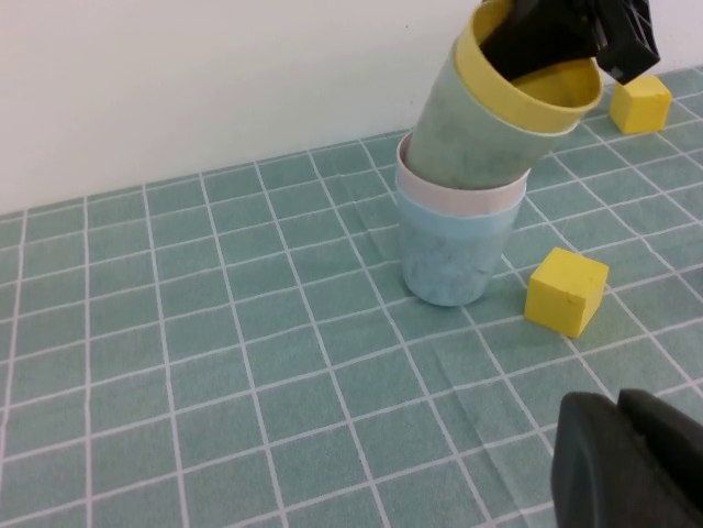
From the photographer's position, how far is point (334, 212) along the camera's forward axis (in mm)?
539

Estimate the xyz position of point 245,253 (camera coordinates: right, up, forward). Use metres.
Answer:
(-0.083, 0.014, 0.507)

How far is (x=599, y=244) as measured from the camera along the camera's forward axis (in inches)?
19.20

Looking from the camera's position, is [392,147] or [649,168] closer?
[649,168]

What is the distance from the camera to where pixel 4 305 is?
0.48 m

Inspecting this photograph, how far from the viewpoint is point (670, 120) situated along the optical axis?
61.2 cm

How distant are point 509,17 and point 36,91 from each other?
14.72 inches

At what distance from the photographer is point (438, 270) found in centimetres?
42.0

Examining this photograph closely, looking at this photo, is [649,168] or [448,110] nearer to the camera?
[448,110]

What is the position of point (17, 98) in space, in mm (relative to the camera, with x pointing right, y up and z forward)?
(-260, 134, 520)

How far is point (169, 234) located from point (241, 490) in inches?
9.61

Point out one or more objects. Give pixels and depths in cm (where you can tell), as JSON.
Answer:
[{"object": "yellow cup", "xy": [527, 92]}, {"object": "light blue cup", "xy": [449, 265], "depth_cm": 41.5}, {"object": "pale green cup", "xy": [461, 132], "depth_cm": 34.1}, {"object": "pink cup", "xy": [456, 198], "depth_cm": 37.6}, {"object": "yellow cube", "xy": [566, 288], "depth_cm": 40.2}]

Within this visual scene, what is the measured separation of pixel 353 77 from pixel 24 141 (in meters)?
0.28

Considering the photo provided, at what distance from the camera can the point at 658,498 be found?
3.15 inches

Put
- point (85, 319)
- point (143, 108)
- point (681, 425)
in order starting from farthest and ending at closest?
point (143, 108) → point (85, 319) → point (681, 425)

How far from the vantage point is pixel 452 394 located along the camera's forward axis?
1.289ft

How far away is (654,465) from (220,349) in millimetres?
369

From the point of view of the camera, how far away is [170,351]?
0.44 metres
